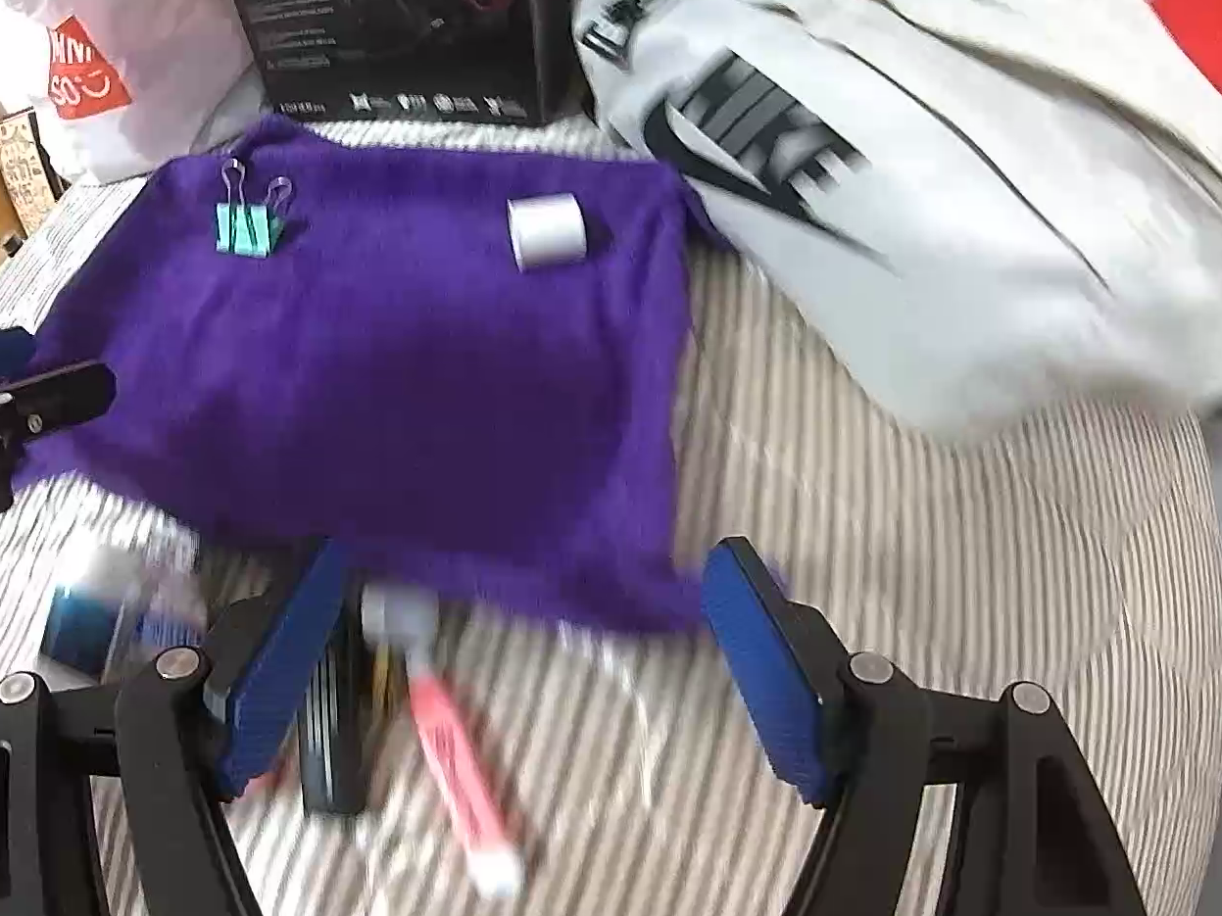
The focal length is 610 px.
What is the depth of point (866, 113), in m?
0.17
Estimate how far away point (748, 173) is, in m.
0.23
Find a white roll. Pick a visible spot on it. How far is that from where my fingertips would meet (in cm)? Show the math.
Where the fingertips would meet: at (529, 553), depth ≈ 12.9 cm
White roll: at (548, 226), depth ≈ 27.0 cm
Ahead = object depth - fingertip depth = 27.0 - 12.9 = 14.1 cm
Right of the fingertips ≈ 1.0 cm
Down from the fingertips ≈ -11.0 cm
Distance = sqrt(ahead^2 + right^2 + down^2) = sqrt(14.1^2 + 1.0^2 + (-11.0)^2) = 17.9 cm
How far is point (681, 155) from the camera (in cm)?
26.3
